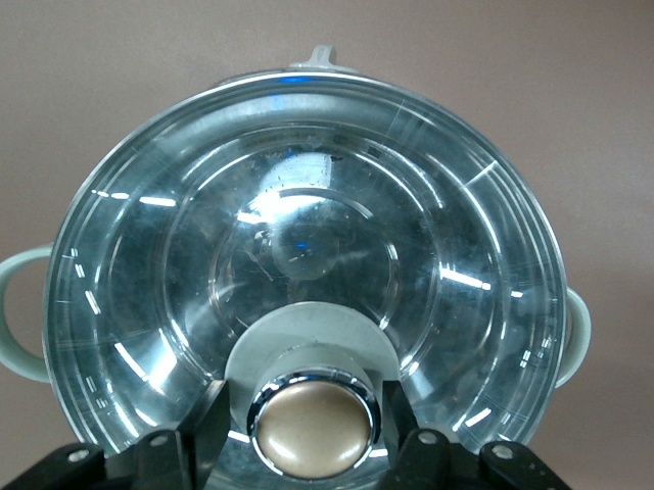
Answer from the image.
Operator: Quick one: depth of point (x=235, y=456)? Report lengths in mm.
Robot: 181 mm.
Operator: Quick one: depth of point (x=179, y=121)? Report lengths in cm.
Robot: 15.8 cm.
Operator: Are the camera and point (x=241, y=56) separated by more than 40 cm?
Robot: No.
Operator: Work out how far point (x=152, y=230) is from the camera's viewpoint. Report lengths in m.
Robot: 0.187 m.
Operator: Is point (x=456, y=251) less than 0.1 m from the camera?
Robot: No.
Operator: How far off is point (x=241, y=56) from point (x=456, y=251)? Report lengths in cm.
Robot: 20.7 cm.
